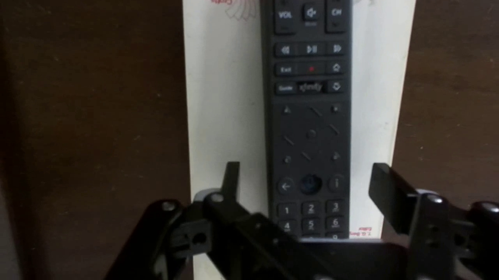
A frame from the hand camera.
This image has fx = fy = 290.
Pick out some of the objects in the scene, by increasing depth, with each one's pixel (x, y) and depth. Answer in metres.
- black remote control: [307, 44], 0.140 m
- white book: [226, 119], 0.169 m

